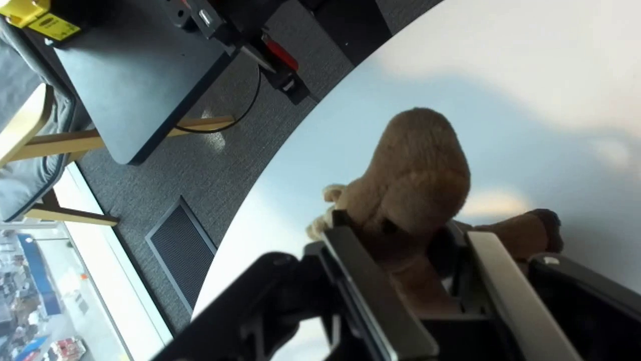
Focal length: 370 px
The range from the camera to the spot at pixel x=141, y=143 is 35.9 cm.
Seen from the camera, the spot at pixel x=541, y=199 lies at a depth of 26.9 cm.
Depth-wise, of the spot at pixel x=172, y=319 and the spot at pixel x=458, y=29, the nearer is the spot at pixel x=458, y=29.
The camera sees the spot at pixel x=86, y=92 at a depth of 40.1 cm.
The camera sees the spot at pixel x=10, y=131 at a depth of 87.2 cm.
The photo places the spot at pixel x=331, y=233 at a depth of 13.3 cm.
